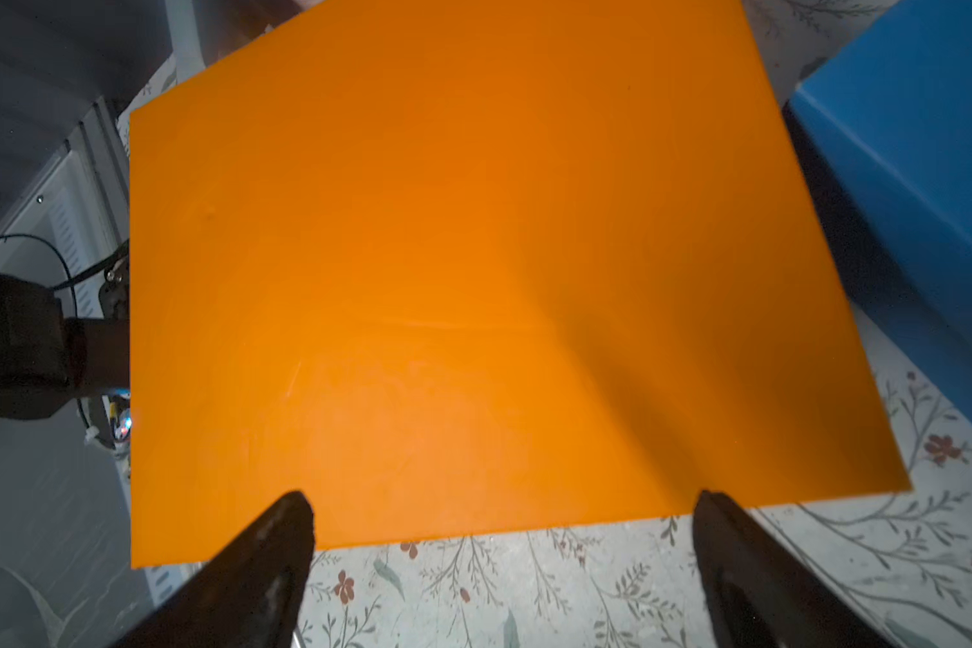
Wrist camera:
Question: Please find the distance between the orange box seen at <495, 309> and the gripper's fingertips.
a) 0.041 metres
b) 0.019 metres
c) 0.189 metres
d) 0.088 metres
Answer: d

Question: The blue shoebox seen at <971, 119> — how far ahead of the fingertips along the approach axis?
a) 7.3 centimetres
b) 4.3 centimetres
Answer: a

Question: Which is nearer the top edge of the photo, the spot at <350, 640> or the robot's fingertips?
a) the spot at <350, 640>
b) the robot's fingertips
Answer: b

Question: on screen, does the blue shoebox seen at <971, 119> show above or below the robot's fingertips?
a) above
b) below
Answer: a

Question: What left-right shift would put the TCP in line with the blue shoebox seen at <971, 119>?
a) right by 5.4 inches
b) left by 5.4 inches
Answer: a

